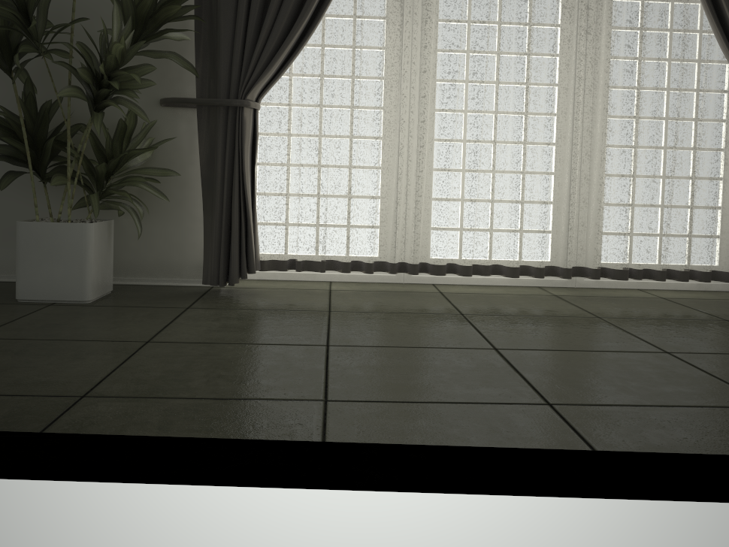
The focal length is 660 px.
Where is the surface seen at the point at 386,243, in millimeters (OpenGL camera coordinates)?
(118, 158, -3529)

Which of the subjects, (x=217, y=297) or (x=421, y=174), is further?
(x=421, y=174)

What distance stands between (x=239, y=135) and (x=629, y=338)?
1929 mm

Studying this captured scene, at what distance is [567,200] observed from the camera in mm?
3472

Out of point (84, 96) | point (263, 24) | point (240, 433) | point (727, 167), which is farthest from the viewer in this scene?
point (727, 167)

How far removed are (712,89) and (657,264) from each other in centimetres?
98

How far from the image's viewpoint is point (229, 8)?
3101 mm

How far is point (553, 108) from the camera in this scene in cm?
339

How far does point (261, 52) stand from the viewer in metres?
3.09

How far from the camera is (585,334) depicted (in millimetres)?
2629

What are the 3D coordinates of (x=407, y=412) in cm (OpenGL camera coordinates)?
(11, -34, -168)

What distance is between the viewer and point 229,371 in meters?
1.98

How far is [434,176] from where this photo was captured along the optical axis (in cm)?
344

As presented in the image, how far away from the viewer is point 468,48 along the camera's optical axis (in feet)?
11.1

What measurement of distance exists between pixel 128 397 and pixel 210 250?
5.39 ft

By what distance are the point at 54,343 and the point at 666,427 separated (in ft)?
6.09

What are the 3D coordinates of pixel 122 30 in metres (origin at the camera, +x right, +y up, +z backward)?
(-1.03, 1.03, -2.74)

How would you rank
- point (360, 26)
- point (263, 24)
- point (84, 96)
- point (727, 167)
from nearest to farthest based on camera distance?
point (84, 96)
point (263, 24)
point (360, 26)
point (727, 167)

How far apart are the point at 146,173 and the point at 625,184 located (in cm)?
244

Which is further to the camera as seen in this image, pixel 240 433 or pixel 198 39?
pixel 198 39

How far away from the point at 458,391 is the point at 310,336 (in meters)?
0.74

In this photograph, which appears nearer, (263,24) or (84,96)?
(84,96)

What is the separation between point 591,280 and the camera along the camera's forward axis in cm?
387
